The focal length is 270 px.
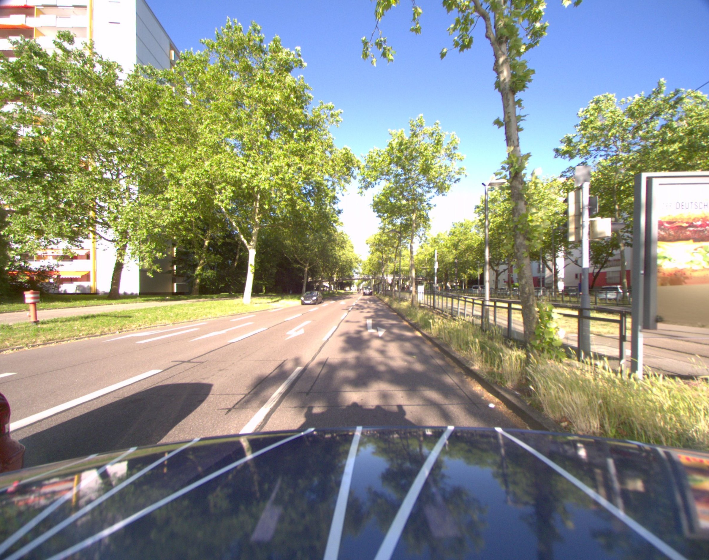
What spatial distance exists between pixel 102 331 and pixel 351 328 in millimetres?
9622

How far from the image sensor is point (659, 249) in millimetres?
3040

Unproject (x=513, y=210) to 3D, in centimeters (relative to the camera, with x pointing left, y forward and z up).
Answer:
(-250, 427, 109)

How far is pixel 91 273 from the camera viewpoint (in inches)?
1430

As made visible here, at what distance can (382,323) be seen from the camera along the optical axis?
41.4 ft

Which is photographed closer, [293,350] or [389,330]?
[293,350]

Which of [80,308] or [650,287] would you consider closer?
[650,287]

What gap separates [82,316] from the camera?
12.8 meters

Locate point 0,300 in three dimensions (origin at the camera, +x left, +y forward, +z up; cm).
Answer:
(1838, 1433, -106)

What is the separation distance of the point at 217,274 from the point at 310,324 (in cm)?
2843

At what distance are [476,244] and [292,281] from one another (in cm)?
3586

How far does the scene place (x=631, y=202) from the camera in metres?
17.6

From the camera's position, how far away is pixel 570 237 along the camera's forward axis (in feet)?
18.7

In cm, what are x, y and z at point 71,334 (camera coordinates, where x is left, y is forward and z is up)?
(1020, 983, -195)

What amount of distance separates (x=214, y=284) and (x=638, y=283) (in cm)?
3996

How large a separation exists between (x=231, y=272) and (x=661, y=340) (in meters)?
41.1

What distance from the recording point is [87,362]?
22.8ft

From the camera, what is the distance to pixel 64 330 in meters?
9.98

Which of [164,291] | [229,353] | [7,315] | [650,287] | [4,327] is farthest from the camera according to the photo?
[164,291]

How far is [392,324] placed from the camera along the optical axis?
1221cm

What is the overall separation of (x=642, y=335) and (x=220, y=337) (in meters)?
11.2

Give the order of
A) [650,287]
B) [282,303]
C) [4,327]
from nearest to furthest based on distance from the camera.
1. [650,287]
2. [4,327]
3. [282,303]

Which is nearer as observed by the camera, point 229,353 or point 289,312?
point 229,353
